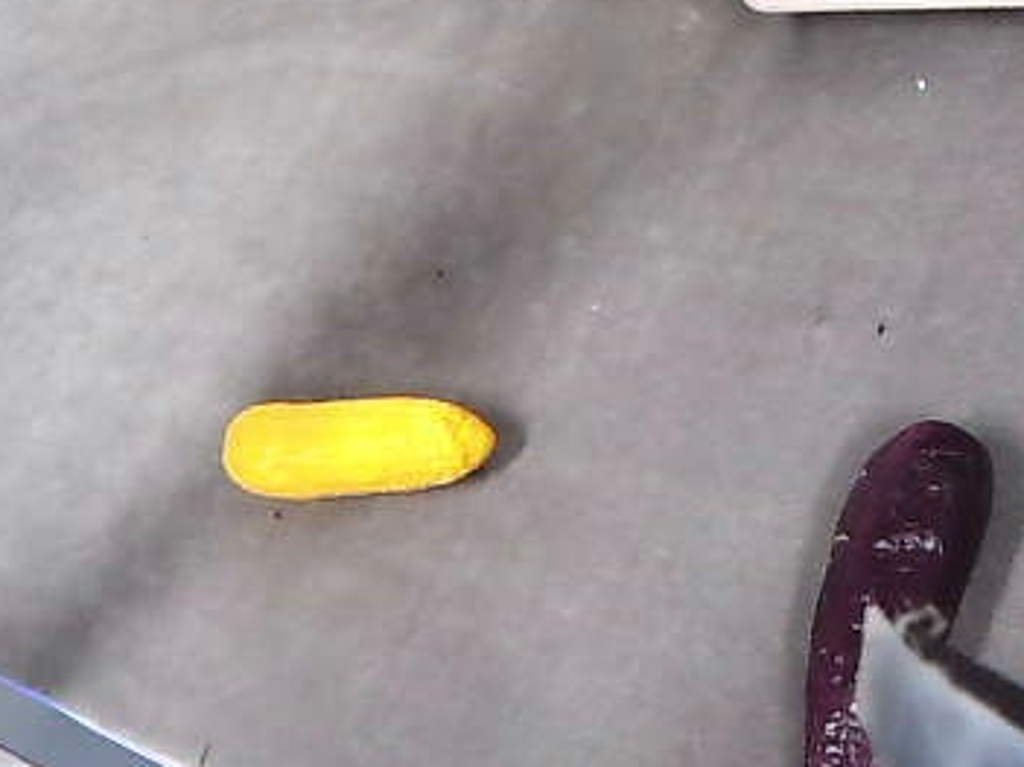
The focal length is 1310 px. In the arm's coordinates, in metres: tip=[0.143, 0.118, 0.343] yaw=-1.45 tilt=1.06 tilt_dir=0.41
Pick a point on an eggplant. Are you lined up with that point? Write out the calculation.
Eggplant: at (914, 517)
Where the gripper would land, going straight down: below the image
Error right in the image ~ 0.034 m
Error up in the image ~ 0.162 m
Image right, in the arm's axes = (cos(yaw), sin(yaw)) = (cos(-1.45), sin(-1.45)) = (0.121, -0.993)
Image up, in the arm's axes = (-sin(yaw), cos(yaw)) = (0.993, 0.121)
Move = error right * image right + error up * image up = 0.034 * (0.121, -0.993) + 0.162 * (0.993, 0.121) = (0.165, -0.014) m
New position = tip + move = (0.143, 0.118) + (0.165, -0.014) = (0.308, 0.104) m
Length of the move = sqrt(0.165**2 + (-0.014)**2) = 0.166 m
Lined up (within 0.02 m)? 0.166 >= 0.02, so no
